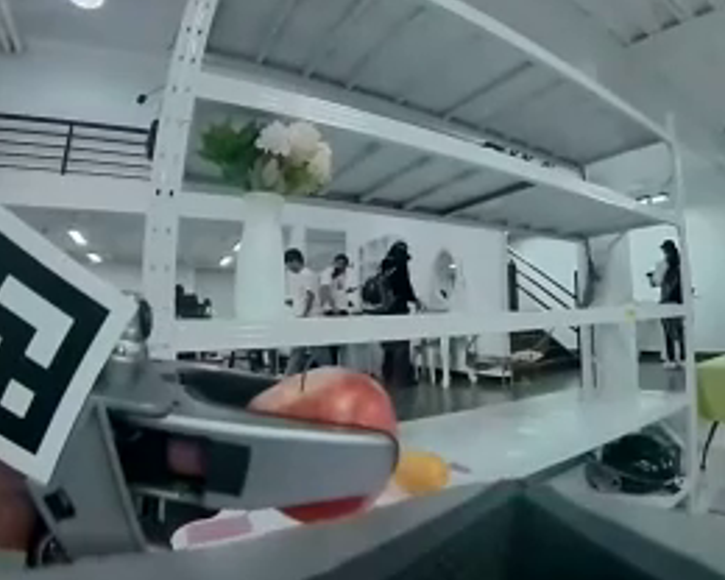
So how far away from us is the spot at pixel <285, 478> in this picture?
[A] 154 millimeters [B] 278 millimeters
A
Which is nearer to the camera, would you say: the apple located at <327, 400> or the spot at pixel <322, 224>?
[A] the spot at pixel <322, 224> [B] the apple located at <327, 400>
B
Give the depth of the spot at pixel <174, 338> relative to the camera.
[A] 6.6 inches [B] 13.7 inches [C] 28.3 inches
C
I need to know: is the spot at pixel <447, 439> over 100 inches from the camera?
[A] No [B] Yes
A
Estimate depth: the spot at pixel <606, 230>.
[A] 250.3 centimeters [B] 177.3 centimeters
B
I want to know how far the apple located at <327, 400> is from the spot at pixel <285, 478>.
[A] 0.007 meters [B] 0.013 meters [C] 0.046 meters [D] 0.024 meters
C
